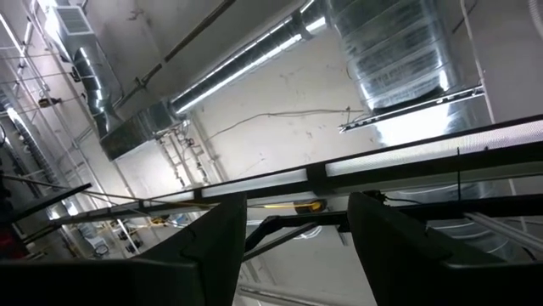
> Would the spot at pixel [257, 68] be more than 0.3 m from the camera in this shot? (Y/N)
Y
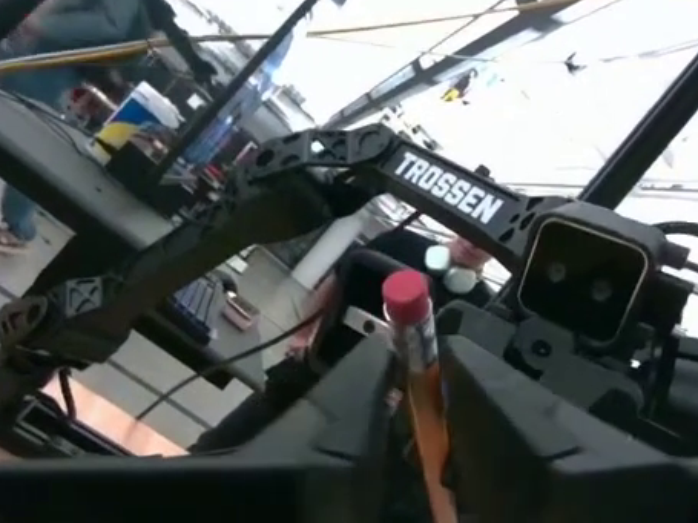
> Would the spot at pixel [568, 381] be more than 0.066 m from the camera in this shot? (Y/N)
Y
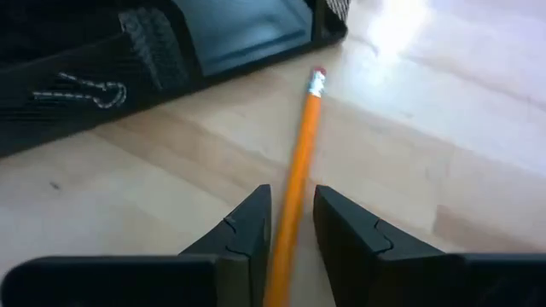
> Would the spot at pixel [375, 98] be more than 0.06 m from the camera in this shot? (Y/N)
Y
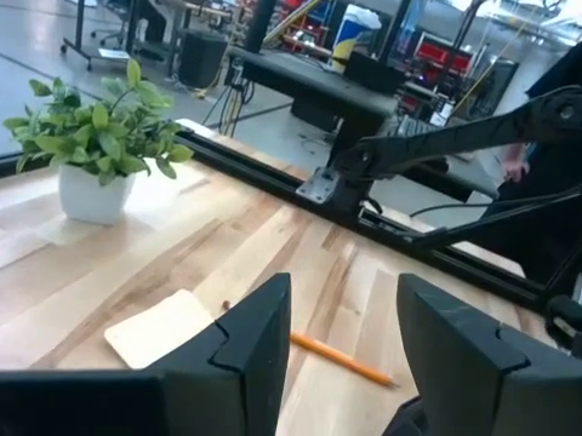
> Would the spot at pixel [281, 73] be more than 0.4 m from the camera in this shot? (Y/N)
Y
